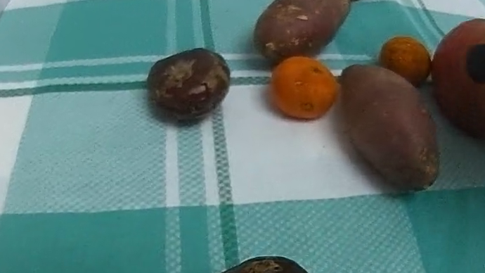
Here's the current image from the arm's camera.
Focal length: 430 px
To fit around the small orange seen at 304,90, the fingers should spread 3 centimeters.
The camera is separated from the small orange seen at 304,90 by 20 centimeters.
